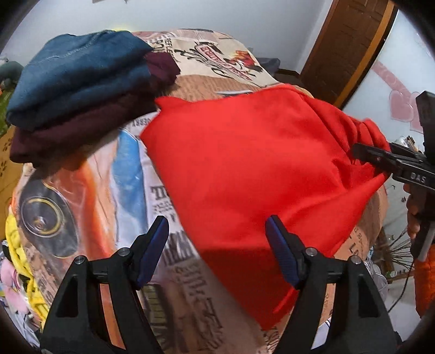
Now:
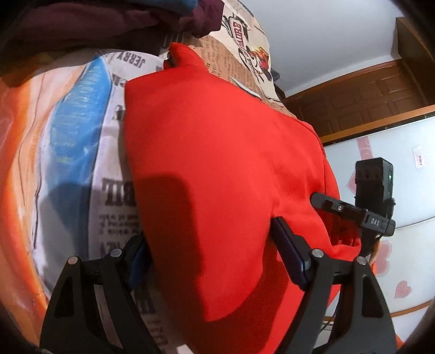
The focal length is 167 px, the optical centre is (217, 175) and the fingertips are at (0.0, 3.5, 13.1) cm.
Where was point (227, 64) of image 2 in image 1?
[207, 85]
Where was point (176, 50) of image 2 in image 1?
[158, 103]
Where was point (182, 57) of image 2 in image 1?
[162, 106]
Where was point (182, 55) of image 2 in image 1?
[162, 104]
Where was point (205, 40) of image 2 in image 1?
[181, 81]
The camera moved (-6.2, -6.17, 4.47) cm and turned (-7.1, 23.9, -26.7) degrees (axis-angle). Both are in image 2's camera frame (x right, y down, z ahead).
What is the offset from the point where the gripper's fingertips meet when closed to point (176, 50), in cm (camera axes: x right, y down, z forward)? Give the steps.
Match in image 1: (158, 103)
Lens distortion: too large to triangulate
Depth by eye: about 11.9 cm
Right of the camera: about -3.8 cm
Down from the camera: about -11.5 cm
Offset = (right, down, depth) - fingertips = (-3.8, -11.5, 11.9) - (0.0, 3.5, 13.1) = (-3.8, -15.0, -1.2) cm
Would the fingertips close on that exact spot? no
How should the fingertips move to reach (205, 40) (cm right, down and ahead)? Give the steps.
Match in image 1: (181, 81)
Lens distortion: too large to triangulate
Depth by eye: about 19.7 cm
Right of the camera: about -1.9 cm
Down from the camera: about -21.0 cm
Offset = (right, down, depth) - fingertips = (-1.9, -21.0, 19.7) - (0.0, 3.5, 13.1) = (-1.9, -24.5, 6.6) cm
Would the fingertips close on that exact spot? no
